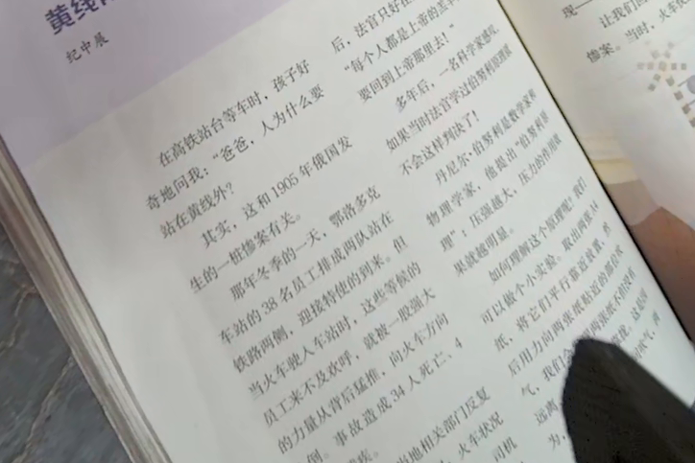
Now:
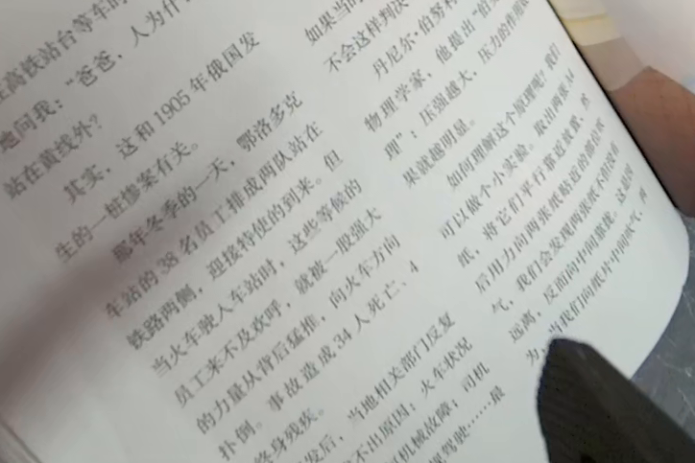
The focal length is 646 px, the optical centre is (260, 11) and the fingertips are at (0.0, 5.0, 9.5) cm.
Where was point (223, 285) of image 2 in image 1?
[308, 331]
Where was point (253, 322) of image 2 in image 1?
[329, 366]
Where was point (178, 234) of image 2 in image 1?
[279, 284]
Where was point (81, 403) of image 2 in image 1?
[194, 405]
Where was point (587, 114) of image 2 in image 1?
[608, 240]
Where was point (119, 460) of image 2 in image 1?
[218, 460]
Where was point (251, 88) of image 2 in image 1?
[343, 179]
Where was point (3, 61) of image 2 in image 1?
[172, 135]
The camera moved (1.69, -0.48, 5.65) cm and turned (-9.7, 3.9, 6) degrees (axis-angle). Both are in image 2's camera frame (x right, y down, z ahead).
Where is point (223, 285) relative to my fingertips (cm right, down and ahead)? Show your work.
Match in image 1: (308, 331)
Lens distortion: small
Corrected for the turn = (308, 331) rotated by (9.7, -3.9, -6) degrees = (288, 199)
Shift in y = 199 - 285 = -86 px
Pixels from centre = 199 - 11 = 188 px
Depth = (focal length * move down - pixels from centre * move ahead) / shift = (646 * (-0.48) - 188 * 5.65) / (-86) = (-310.08 - 1062.2) / (-86) = -1372.28 / (-86) = 16.0 cm
Right of the camera ~ -0.9 cm
Down from the camera ~ 6.3 cm
From the fingertips = (right, down, depth) - fingertips = (-0.9, 6.3, 16.0) - (0.0, 5.0, 9.5) = (-0.9, 1.3, 6.5) cm
If I closed now, would that point be between the fingertips? no
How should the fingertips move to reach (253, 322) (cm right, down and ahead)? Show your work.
Match in image 1: (329, 366)
Lens distortion: small
Corrected for the turn = (329, 366) rotated by (9.7, -3.9, -6) degrees = (310, 227)
Shift in y = 227 - 322 = -95 px
Pixels from centre = 227 - 11 = 216 px
Depth = (focal length * move down - pixels from centre * move ahead) / shift = (646 * (-0.48) - 216 * 5.65) / (-95) = (-310.08 - 1220.4) / (-95) = -1530.48 / (-95) = 16.1 cm
Right of the camera ~ -0.2 cm
Down from the camera ~ 7.3 cm
From the fingertips = (right, down, depth) - fingertips = (-0.2, 7.3, 16.1) - (0.0, 5.0, 9.5) = (-0.2, 2.3, 6.6) cm
If I closed now, would that point be between the fingertips? no
